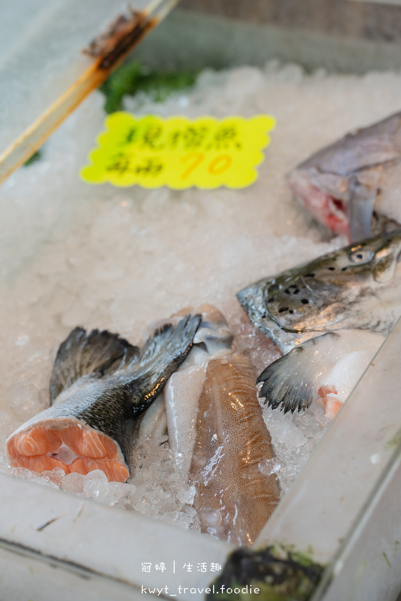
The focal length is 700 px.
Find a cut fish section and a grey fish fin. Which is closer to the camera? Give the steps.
Cut fish section: at (66, 449), depth ≈ 56.9 cm
Grey fish fin: at (161, 359), depth ≈ 64.8 cm
Comparison: 56.9 < 64.8
Closer to the camera: cut fish section
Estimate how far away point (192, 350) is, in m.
0.660
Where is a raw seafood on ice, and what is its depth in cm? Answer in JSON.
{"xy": [222, 435], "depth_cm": 58.8}
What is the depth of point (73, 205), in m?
0.953
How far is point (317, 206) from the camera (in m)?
0.876
